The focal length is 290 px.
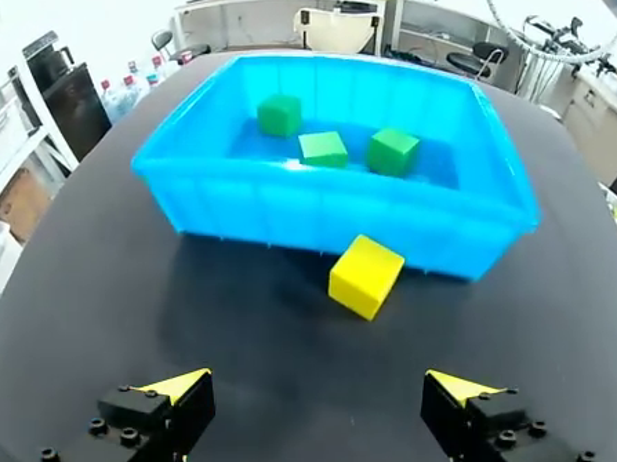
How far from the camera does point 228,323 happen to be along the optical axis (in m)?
0.162

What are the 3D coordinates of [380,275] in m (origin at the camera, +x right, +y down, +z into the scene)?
(0.037, 0.022, 0.145)

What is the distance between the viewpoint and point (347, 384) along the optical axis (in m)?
0.140

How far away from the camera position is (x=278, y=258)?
189 millimetres

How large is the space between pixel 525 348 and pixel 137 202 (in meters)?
0.328

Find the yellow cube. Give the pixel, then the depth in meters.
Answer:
(365, 276), 0.145 meters

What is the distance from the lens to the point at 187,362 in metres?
0.147

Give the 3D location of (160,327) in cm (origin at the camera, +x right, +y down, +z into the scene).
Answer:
(-9.4, 5.8, 16.0)

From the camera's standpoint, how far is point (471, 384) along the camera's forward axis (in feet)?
0.253

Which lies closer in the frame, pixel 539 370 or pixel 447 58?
pixel 539 370

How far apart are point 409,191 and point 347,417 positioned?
11.8cm

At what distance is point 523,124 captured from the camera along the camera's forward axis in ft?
1.083

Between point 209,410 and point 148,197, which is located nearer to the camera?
point 209,410

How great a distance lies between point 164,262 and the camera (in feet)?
0.620

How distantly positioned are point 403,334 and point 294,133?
7.87 inches

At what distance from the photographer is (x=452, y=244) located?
147 mm

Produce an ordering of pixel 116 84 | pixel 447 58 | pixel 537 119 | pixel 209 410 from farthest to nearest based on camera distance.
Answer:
pixel 447 58, pixel 116 84, pixel 537 119, pixel 209 410

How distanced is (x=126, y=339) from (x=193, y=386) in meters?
0.111
